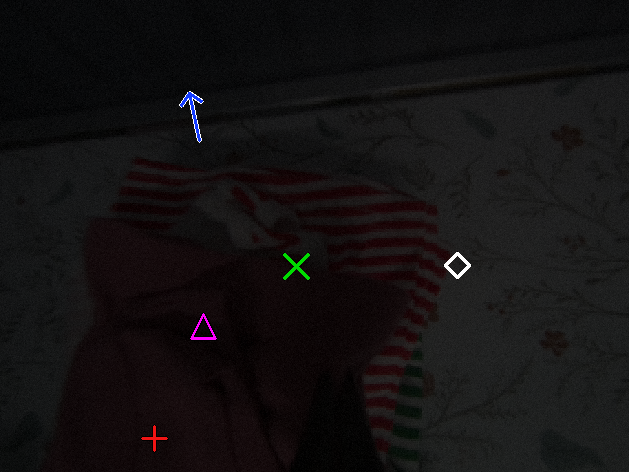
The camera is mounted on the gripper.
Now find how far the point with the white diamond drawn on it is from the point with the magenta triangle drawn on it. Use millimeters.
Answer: 149 millimetres.
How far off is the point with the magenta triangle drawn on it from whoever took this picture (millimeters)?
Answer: 126 millimetres.
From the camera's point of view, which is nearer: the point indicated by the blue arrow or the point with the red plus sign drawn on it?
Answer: The point with the red plus sign drawn on it.
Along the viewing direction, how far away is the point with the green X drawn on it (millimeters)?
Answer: 126 millimetres.
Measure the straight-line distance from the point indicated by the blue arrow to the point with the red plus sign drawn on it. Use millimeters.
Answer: 251 millimetres.
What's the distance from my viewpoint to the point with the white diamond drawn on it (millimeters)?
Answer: 164 millimetres.
